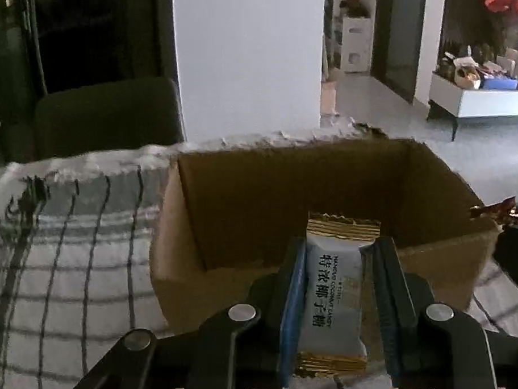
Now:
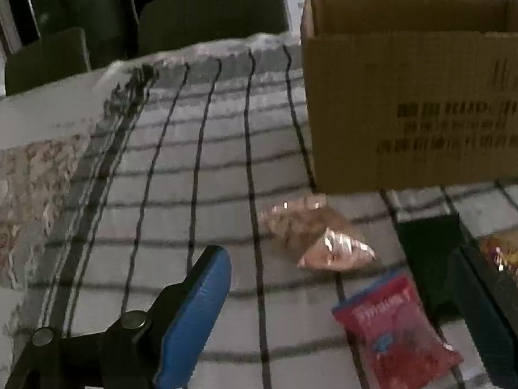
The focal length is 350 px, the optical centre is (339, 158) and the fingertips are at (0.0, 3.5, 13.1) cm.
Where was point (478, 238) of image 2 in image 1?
out of view
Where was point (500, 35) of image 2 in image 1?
[392, 251]
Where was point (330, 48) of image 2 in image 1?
[186, 292]
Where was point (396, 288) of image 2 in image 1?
out of view
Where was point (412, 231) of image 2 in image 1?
out of view
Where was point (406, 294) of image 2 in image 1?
out of view
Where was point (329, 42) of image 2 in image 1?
[185, 286]
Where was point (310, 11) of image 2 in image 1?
[179, 188]
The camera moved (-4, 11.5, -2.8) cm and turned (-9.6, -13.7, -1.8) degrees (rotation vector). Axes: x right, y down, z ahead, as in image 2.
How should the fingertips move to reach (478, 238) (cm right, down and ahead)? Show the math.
Match in image 1: out of view, so can't triangulate
Estimated depth ≈ 27.0 cm
Right of the camera ≈ 11.6 cm
Down from the camera ≈ 6.6 cm
Offset = (right, down, depth) - fingertips = (11.6, 6.6, 27.0) - (0.0, 3.5, 13.1) = (11.6, 3.1, 13.9) cm
Between the fingers? no
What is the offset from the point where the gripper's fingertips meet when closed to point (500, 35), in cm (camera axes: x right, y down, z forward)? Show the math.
Match in image 1: (392, 251)
Lens distortion: too large to triangulate
Estimated depth ≈ 22.0 cm
Right of the camera ≈ 11.5 cm
Down from the camera ≈ -8.8 cm
Offset = (right, down, depth) - fingertips = (11.5, -8.8, 22.0) - (0.0, 3.5, 13.1) = (11.5, -12.3, 8.9) cm
Between the fingers? no
